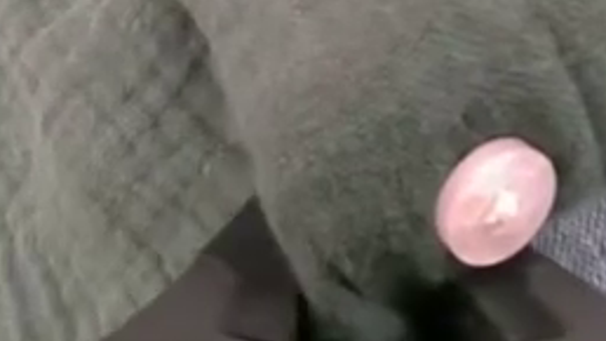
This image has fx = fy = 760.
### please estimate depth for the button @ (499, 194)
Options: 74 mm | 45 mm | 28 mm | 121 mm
74 mm

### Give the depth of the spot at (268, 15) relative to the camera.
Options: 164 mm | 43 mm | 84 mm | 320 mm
84 mm

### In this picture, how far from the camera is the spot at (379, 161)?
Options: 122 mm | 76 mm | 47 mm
76 mm

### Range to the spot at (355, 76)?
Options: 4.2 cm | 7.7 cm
7.7 cm

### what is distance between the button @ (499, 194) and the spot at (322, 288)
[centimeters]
1.9 cm.

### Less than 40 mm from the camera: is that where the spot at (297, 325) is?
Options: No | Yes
No

